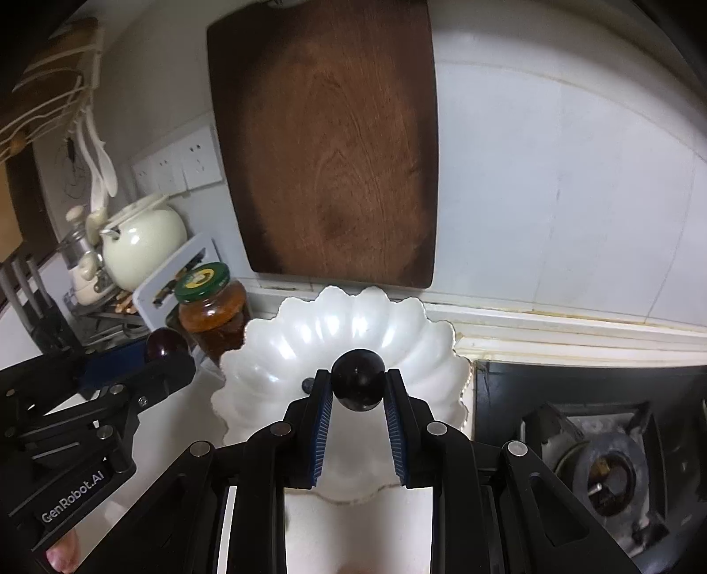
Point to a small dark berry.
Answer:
(306, 385)

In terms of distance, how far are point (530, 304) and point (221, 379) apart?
0.465 metres

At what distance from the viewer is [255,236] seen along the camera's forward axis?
13.98 inches

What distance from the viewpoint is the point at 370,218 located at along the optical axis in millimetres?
294

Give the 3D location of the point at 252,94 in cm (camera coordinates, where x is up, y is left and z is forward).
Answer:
(23.9, 11.9, 22.6)

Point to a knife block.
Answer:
[40,322]

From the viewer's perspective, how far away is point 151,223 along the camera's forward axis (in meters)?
0.304

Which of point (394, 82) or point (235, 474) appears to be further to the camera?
point (394, 82)

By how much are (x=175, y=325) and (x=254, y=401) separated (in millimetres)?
164

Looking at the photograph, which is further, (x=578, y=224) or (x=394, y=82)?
(x=578, y=224)

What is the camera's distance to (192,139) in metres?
0.299

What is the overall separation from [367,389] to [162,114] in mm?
499

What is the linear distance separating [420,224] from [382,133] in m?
0.105

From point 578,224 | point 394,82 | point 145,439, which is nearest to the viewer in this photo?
point 394,82

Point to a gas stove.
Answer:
(606, 464)

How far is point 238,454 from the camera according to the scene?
0.068m

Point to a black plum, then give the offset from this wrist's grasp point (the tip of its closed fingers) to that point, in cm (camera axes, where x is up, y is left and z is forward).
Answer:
[358,384], offset (0.2, 0.1, -1.6)

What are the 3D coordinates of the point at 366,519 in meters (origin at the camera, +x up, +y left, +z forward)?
(-0.211, -0.010, 0.206)

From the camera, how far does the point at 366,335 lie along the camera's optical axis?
14.94 inches

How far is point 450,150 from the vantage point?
247mm

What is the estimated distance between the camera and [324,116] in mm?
231

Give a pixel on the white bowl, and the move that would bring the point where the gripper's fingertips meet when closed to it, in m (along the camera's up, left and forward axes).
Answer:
[287,349], offset (-0.026, 0.097, 0.236)
